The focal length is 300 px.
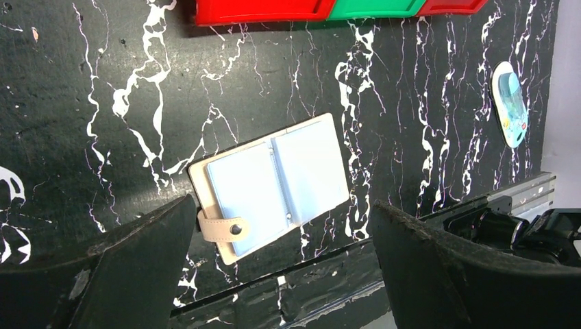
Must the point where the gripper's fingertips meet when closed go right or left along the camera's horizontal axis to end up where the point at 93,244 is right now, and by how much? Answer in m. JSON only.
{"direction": "left", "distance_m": 0.054}

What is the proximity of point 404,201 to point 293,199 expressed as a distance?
0.618 feet

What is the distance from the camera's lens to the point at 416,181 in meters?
0.413

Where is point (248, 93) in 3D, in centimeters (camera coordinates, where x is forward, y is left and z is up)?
(27.2, 3.4, 6.8)

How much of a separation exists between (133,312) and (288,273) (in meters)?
0.255

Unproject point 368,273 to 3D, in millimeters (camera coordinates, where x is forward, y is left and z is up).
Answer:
(393, -111, -141)

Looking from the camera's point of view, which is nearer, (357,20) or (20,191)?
(20,191)

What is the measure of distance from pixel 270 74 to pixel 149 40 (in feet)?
0.347

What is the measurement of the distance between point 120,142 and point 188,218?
0.126 m

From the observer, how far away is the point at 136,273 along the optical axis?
9.2 centimetres

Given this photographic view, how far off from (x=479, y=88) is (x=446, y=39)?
0.377 feet

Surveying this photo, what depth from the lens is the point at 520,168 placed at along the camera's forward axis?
56.9cm

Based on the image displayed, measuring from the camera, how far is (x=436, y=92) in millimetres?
407

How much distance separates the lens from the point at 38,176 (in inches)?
8.06

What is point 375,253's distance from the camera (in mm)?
396

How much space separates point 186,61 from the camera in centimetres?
24.1

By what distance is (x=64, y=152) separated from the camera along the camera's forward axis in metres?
0.210

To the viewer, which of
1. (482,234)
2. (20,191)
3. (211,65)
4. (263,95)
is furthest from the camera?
(482,234)

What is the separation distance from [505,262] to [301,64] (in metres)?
0.261

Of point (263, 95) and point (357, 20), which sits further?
point (357, 20)

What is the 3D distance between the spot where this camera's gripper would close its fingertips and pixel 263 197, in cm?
13.9

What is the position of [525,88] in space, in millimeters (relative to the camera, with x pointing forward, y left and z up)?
(532, -437, 143)

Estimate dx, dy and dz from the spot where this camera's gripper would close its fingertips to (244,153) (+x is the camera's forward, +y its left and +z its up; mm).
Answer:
(122, 35, 30)

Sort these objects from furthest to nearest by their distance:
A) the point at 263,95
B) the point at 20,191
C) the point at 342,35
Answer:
1. the point at 342,35
2. the point at 263,95
3. the point at 20,191

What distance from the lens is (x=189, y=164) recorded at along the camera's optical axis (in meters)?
0.255

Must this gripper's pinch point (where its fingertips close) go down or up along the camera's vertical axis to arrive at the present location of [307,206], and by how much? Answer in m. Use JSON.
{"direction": "down", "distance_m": 0.023}

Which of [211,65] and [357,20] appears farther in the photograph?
[357,20]
